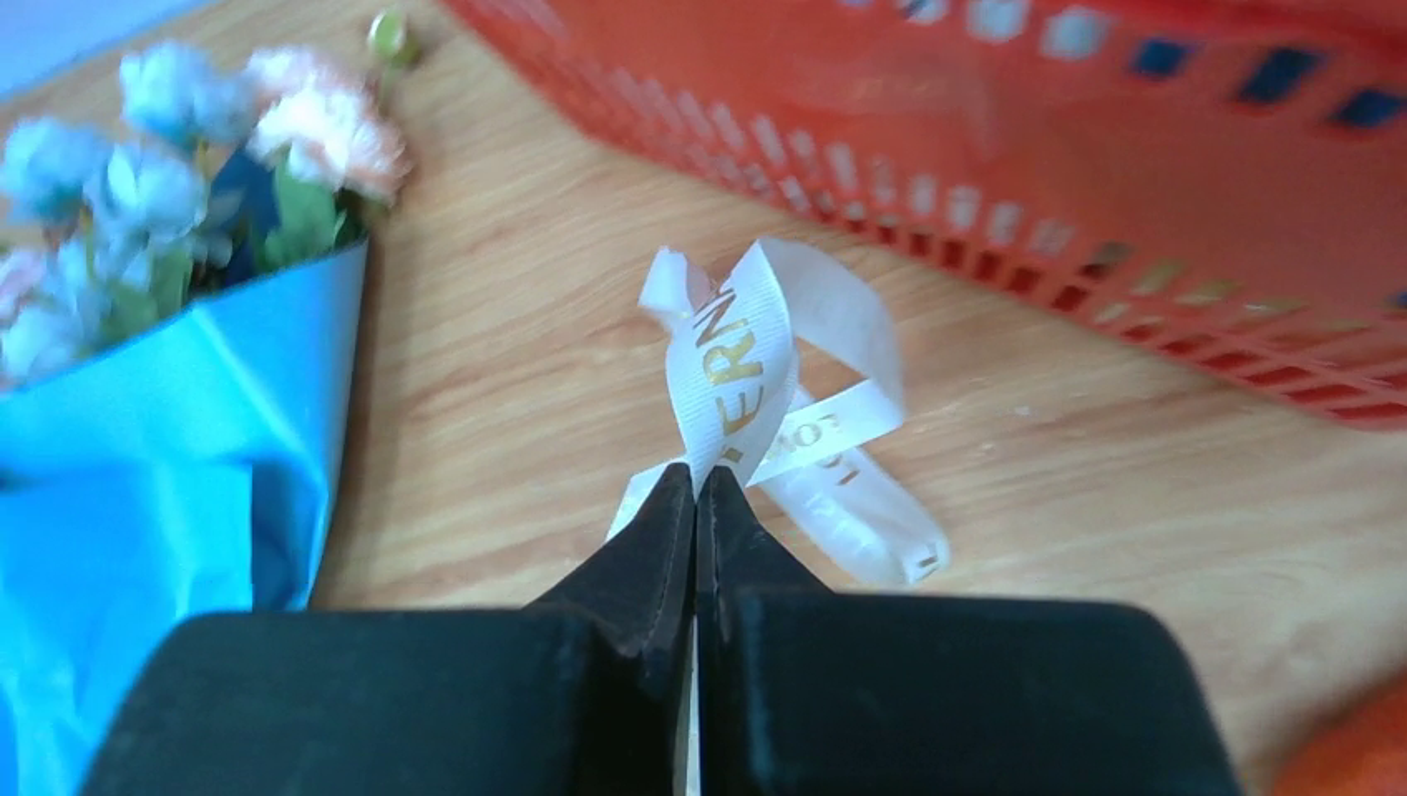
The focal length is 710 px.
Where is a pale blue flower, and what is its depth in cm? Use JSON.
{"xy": [55, 153], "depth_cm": 34.0}
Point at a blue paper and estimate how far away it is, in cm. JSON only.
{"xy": [173, 443], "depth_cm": 34.1}
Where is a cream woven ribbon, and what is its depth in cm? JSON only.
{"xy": [759, 430], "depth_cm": 14.3}
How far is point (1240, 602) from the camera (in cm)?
27.1
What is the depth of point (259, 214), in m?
0.387
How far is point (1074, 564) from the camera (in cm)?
28.9
